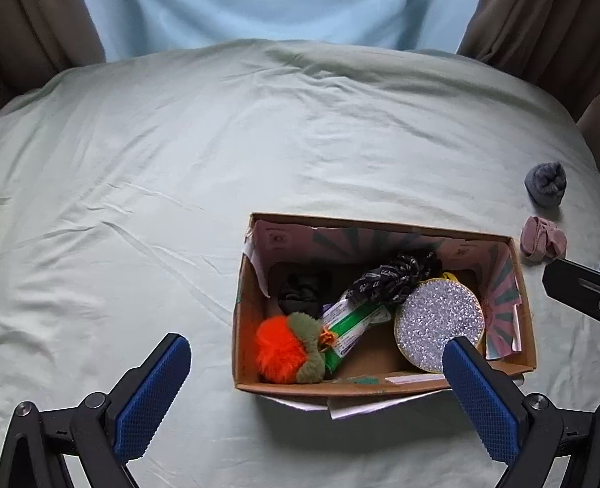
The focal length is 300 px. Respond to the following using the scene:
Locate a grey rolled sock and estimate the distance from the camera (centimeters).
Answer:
(546, 183), 41.4 centimeters

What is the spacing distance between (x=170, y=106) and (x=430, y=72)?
0.55 meters

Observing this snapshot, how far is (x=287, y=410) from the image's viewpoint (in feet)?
0.94

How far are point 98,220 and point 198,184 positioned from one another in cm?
16.8

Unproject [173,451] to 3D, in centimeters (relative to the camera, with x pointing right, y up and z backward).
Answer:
(-14.5, -22.9, -25.4)

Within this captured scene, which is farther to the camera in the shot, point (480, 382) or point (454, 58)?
point (454, 58)

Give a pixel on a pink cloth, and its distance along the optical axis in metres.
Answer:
(543, 243), 0.377 metres

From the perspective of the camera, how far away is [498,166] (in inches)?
19.25

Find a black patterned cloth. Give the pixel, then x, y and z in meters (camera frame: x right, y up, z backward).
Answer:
(391, 275), at (0.091, -0.031, -0.289)

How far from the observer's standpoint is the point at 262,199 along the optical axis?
0.41 meters

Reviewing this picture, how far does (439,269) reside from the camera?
328mm

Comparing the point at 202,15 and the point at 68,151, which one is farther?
the point at 202,15

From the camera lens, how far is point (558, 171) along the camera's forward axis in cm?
40.2

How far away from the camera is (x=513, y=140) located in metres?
0.53

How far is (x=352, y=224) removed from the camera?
0.931ft

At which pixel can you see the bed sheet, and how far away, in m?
(121, 196), 0.401 m

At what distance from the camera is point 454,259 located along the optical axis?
0.32 metres

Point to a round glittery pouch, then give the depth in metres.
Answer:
(438,323), 0.295 metres

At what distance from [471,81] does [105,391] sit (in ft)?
2.93

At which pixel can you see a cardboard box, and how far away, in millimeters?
[239,338], 236 millimeters

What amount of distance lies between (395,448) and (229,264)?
0.980 ft

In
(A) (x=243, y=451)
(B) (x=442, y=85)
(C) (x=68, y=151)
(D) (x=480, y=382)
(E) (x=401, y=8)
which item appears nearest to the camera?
(D) (x=480, y=382)

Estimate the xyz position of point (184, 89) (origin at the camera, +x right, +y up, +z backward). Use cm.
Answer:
(-23.5, 31.4, -52.0)
